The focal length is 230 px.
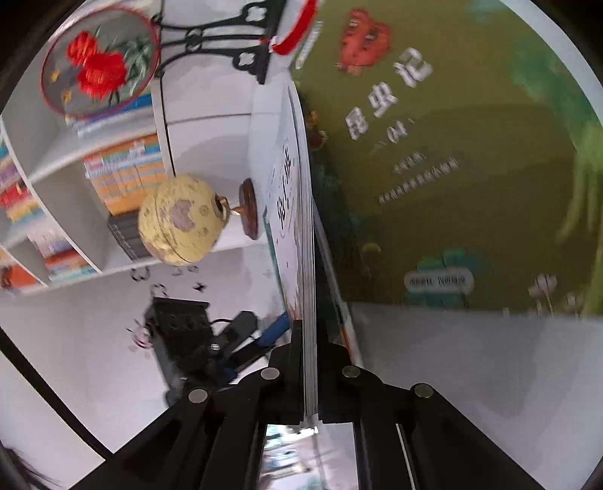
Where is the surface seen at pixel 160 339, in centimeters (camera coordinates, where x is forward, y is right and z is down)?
(19.6, -14.7, 7.4)

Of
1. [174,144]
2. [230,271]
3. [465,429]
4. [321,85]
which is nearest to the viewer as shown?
[465,429]

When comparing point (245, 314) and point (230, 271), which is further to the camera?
point (230, 271)

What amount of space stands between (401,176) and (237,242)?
2.384ft

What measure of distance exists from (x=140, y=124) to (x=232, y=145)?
209mm

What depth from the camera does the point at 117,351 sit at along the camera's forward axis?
1.336 m

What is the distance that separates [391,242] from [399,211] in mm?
16

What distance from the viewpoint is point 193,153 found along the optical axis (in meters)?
0.412

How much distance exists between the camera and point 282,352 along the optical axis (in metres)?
0.096

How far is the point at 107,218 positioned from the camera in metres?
0.480

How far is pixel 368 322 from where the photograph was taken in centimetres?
14.4

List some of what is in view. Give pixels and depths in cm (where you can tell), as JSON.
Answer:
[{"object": "yellow globe", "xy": [181, 222], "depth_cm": 36.7}, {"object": "white bookshelf", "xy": [75, 199]}, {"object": "olive-green book", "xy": [452, 169], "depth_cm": 6.4}, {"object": "white book", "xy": [297, 225]}, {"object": "round embroidered fan", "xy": [98, 63]}]

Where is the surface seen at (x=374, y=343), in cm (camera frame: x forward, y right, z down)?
(14.1, 4.5, 5.0)

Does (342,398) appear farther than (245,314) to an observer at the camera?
No

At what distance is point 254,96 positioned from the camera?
0.329m

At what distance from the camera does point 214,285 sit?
5.914ft

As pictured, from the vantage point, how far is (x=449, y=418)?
5.0cm

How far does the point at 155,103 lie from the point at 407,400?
1.635ft
